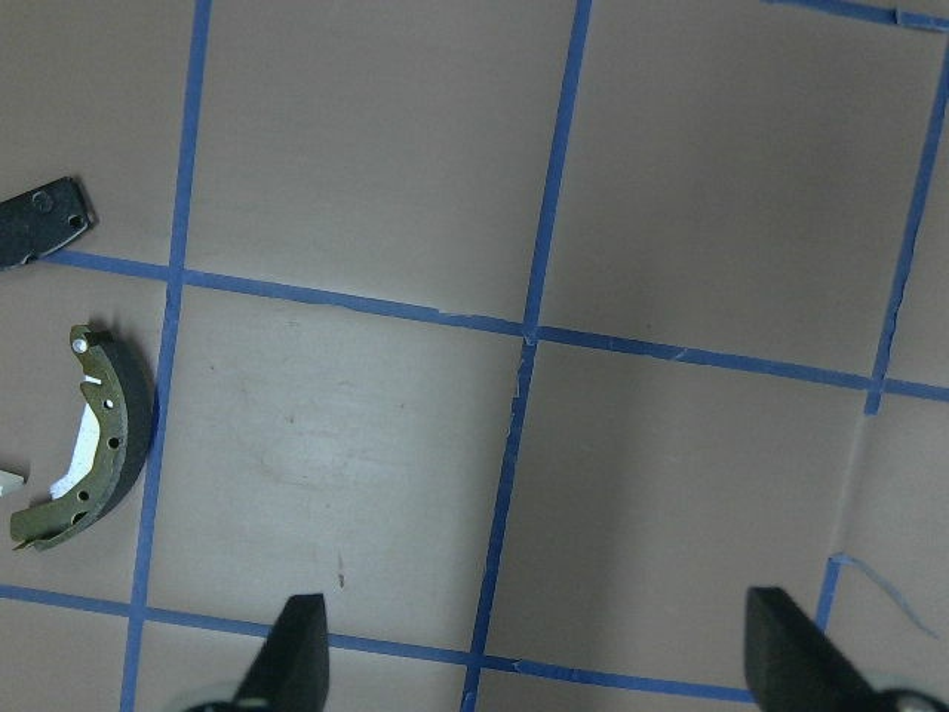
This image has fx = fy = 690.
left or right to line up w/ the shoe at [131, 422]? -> left
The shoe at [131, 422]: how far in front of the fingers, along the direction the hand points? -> about 11.2 inches
